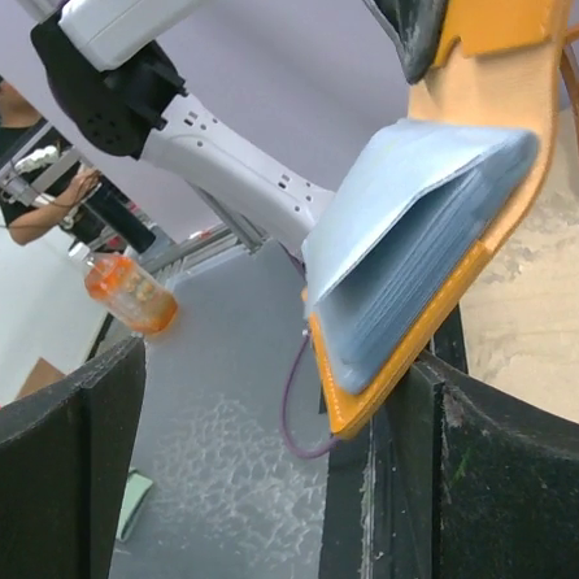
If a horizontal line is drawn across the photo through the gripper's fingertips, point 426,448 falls below it.
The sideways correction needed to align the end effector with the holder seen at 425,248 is 38 millimeters right.
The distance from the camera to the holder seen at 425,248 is 118 millimeters.
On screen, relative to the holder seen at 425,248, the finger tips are lower.
